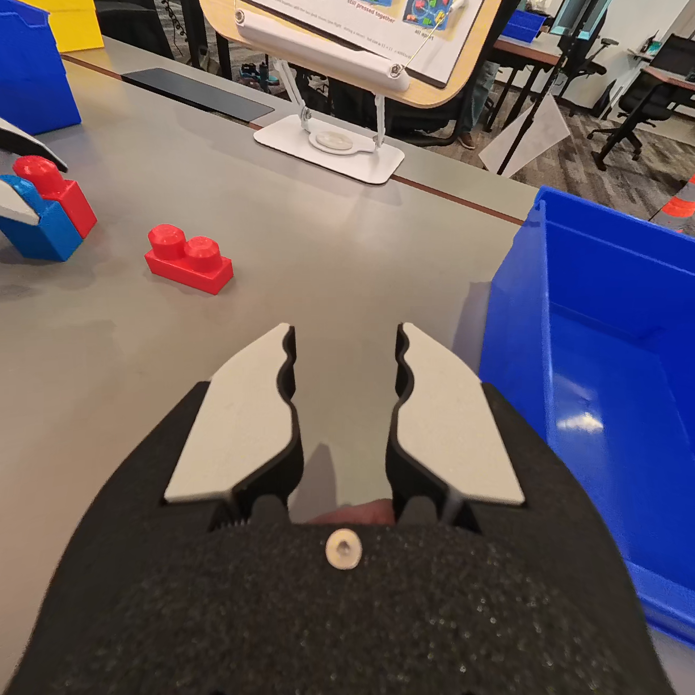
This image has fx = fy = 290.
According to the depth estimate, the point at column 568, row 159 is 317.0 centimeters from the camera.
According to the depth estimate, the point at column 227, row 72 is 235.0 centimeters from the camera.
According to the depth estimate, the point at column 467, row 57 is 31.8 centimeters from the camera.
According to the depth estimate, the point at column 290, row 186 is 39.5 centimeters from the camera.
